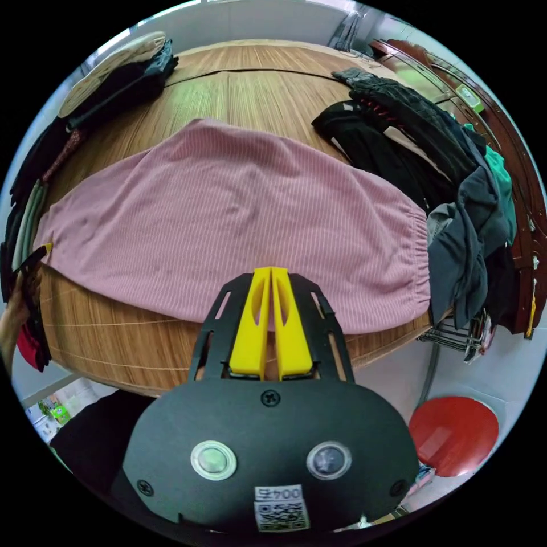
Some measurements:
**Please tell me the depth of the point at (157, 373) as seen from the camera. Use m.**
0.190

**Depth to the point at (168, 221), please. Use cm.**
18.8

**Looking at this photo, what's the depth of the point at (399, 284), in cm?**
21.0

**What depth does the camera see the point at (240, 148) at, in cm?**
19.0

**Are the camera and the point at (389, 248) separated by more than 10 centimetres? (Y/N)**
Y

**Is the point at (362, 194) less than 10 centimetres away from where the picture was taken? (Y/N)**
N

